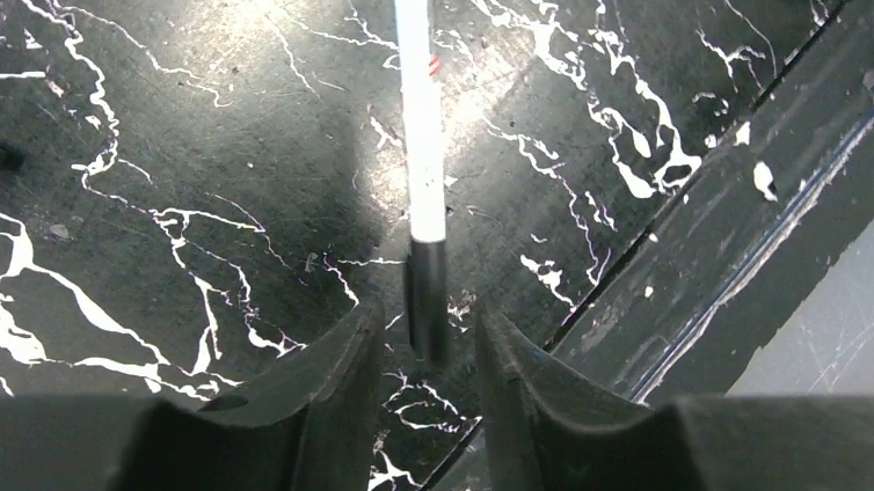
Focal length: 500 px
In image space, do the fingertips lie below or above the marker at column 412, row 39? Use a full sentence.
In the picture, the fingertips are below the marker at column 412, row 39.
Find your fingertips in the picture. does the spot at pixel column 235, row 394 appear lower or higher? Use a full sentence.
In the picture, the spot at pixel column 235, row 394 appears lower than the fingertips.
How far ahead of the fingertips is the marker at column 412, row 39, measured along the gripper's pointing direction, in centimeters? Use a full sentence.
Ignoring sideways offset, the marker at column 412, row 39 is ahead of the fingertips along the approach axis by 10.4 cm.
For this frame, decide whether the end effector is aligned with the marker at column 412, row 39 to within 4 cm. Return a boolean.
True
